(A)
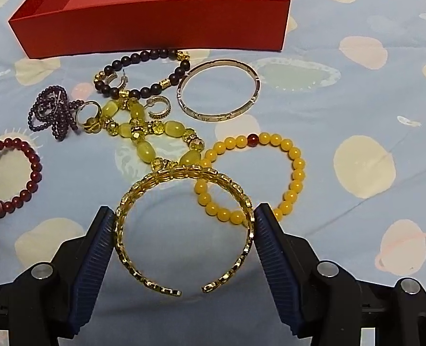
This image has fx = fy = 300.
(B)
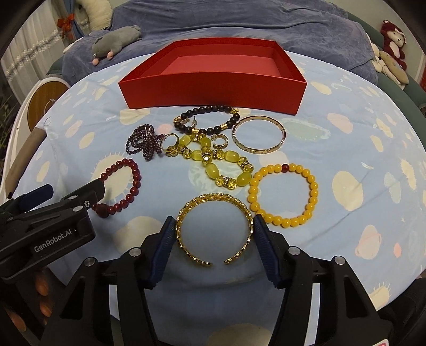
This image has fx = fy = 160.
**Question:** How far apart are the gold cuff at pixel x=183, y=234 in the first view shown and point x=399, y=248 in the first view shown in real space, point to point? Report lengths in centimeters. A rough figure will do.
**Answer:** 13 cm

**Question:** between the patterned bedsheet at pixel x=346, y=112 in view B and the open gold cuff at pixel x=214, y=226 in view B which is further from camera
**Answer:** The patterned bedsheet

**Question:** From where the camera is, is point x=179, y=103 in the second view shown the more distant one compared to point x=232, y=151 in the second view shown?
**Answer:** Yes

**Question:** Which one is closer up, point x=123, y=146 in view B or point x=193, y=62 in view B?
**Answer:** Point x=123, y=146 in view B

